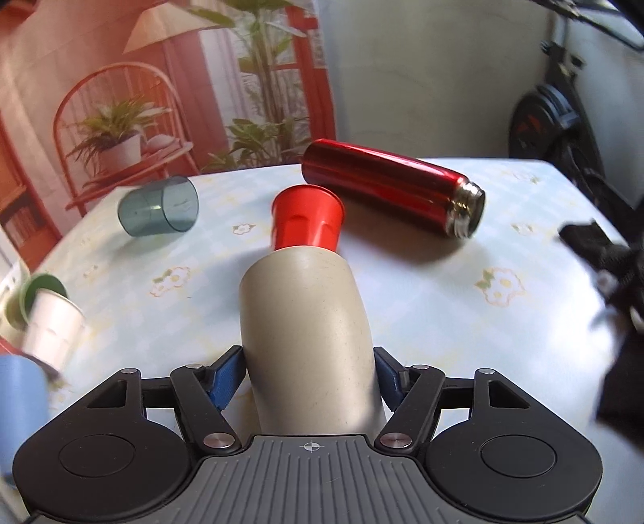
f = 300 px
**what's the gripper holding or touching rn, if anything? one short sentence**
It has a smooth beige cylindrical object between its jaws.

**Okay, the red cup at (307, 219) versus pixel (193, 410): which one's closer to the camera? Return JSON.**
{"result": "pixel (193, 410)"}

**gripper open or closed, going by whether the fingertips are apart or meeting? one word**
Open

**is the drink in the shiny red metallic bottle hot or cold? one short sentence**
I can't tell from the photo whether there's a drink in it or how warm it is.

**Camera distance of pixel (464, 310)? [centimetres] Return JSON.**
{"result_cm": 20.2}

